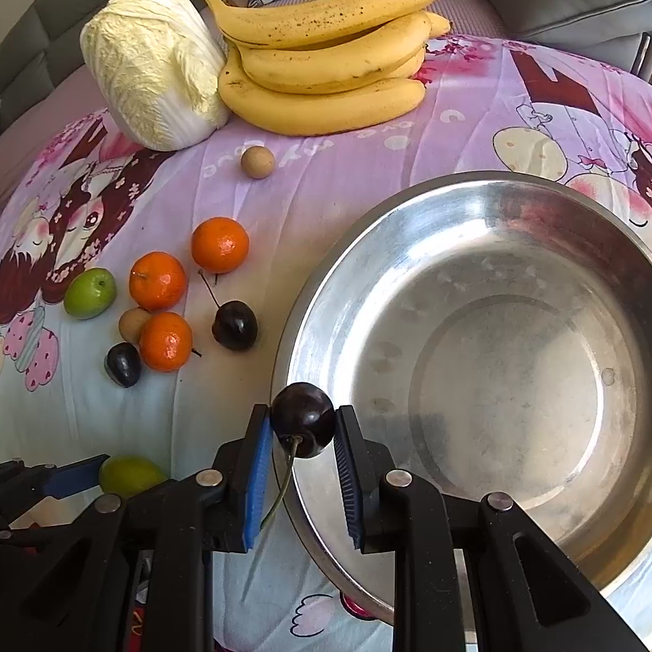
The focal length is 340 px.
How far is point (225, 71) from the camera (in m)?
0.216
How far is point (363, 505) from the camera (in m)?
0.071
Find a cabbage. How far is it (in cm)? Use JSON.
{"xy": [154, 58], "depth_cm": 16.6}
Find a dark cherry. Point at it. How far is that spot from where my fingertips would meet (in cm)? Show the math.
Where the fingertips would meet: pixel (301, 418), depth ≈ 12.9 cm
Dark cherry: pixel (303, 410), depth ≈ 10.9 cm
Ahead = object depth − fingertip depth = 10.9 − 12.9 = -2.0 cm
Right of the fingertips ≈ 0.0 cm
Down from the fingertips ≈ -0.9 cm
Total distance = √(ahead² + right² + down²) = √((-2.0)² + 0.0² + (-0.9)²) = 2.2 cm
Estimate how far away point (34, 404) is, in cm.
23.7
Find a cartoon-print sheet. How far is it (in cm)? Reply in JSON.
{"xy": [44, 378], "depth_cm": 24.1}
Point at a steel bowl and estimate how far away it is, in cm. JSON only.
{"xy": [501, 333], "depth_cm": 15.3}
